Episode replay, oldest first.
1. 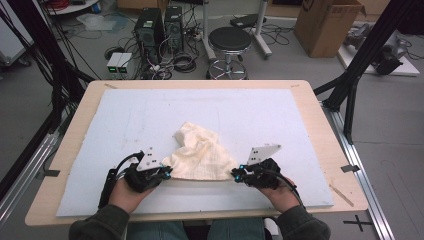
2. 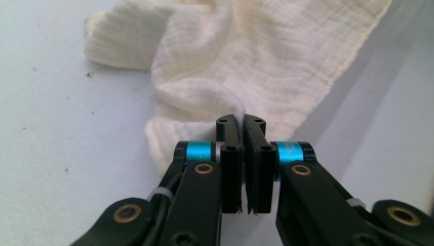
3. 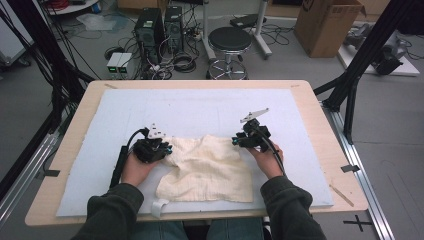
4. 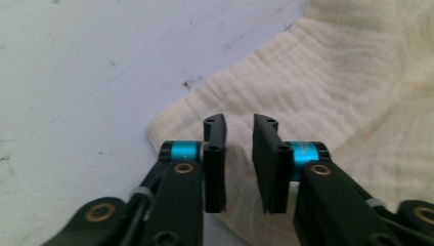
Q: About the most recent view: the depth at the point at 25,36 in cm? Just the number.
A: 17.7
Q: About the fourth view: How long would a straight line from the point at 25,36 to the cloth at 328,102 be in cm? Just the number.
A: 22.8
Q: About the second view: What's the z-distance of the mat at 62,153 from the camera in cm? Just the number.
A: 16.0
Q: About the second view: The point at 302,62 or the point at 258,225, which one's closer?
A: point at 258,225
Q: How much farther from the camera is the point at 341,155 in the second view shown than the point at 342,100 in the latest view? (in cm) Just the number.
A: 3.3
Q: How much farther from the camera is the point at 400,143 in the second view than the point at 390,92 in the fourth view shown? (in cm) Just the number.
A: 3.5
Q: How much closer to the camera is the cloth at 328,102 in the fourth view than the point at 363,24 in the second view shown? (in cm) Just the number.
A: 7.6
